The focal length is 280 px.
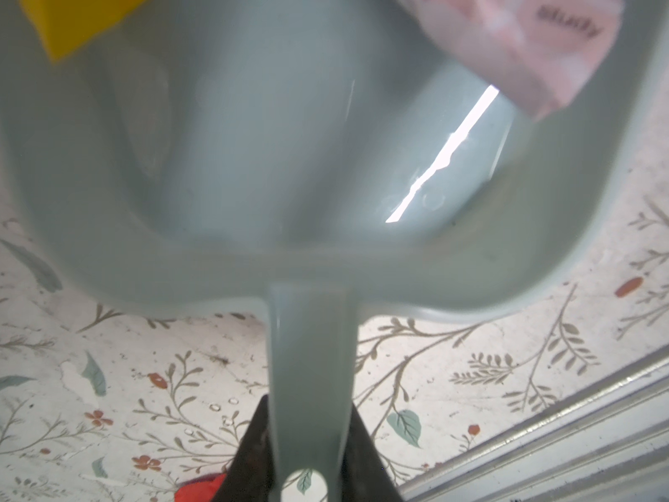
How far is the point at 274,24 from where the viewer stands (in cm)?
6.6

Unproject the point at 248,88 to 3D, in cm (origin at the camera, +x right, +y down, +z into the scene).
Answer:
(-2.3, -4.0, 7.1)

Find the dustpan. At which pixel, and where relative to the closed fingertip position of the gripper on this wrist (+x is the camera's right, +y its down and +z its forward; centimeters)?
(232,152), offset (-1.8, -7.7, -1.7)

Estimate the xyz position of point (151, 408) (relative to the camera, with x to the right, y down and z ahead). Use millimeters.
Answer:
(-96, 77, 138)

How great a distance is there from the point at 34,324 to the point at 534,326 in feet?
0.673

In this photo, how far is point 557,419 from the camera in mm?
143

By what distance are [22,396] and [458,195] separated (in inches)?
8.86

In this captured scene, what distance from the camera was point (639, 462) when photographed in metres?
0.160

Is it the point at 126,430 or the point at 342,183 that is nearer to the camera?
the point at 342,183

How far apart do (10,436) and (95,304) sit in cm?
14.2

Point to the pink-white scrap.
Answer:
[514,43]

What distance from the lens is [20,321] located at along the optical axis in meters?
0.108

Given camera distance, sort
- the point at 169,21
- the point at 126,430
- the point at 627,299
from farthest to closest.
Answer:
1. the point at 126,430
2. the point at 627,299
3. the point at 169,21

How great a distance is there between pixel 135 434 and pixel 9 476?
0.433 feet

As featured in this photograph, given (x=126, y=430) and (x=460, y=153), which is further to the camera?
(x=126, y=430)

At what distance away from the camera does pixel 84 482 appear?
7.02 inches

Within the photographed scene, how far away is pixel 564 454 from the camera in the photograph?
0.159m

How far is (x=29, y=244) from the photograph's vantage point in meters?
0.090

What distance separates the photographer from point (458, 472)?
168 millimetres
